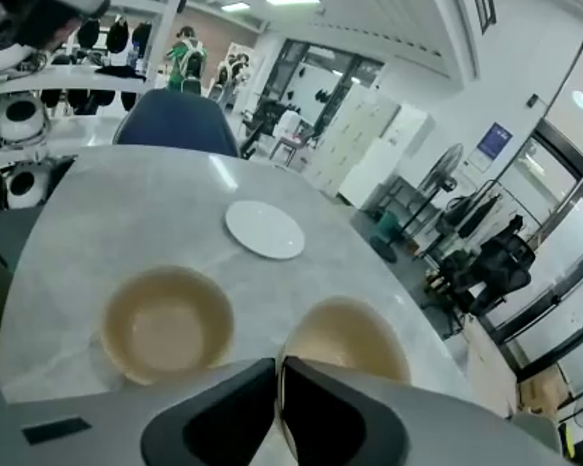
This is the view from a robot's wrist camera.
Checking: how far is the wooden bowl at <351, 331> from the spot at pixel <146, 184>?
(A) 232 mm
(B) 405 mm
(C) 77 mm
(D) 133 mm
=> B
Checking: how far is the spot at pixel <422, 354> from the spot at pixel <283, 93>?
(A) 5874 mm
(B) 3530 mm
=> A
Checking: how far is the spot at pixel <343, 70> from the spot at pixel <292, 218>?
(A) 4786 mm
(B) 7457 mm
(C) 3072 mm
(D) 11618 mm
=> A
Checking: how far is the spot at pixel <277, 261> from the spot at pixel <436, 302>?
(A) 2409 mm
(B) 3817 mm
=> A
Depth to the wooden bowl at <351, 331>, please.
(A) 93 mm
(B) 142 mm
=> B
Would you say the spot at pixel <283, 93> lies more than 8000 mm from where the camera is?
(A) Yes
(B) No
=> B
